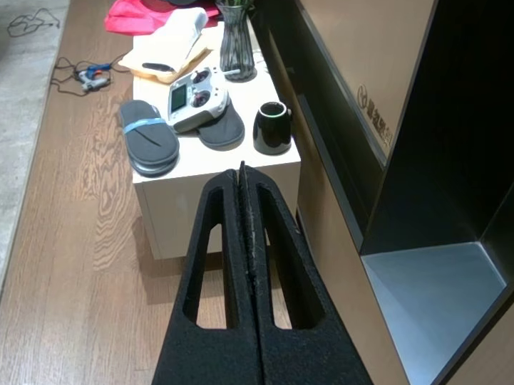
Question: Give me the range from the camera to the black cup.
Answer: 1.00 m

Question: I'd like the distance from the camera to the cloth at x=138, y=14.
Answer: 1.52 m

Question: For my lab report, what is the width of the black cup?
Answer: 0.08 m

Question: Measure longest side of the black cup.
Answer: 0.12 m

